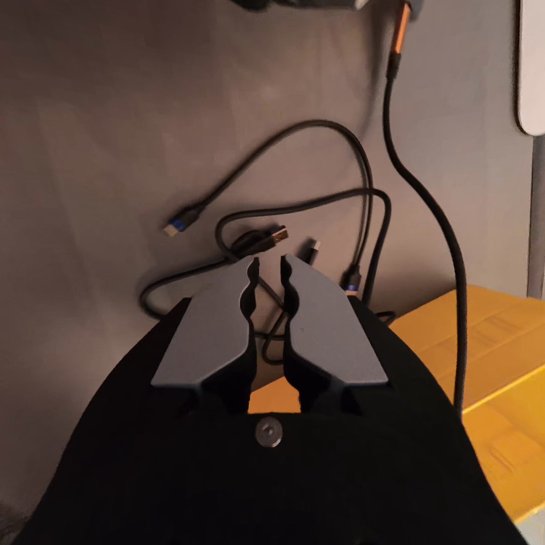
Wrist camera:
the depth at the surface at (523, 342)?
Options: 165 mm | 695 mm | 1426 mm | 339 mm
165 mm

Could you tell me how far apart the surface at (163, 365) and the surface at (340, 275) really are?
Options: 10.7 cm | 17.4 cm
17.4 cm

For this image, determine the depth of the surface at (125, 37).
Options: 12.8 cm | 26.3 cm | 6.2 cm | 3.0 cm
12.8 cm

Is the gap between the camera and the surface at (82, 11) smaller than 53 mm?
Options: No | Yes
No

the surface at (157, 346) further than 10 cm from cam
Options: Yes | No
No

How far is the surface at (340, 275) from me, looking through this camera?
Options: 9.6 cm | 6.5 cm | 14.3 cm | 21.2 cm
21.2 cm

